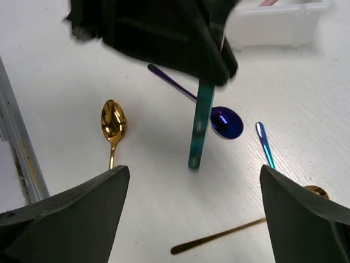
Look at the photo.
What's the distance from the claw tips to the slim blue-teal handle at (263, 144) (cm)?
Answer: 22.3
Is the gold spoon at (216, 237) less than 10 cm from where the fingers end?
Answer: Nope
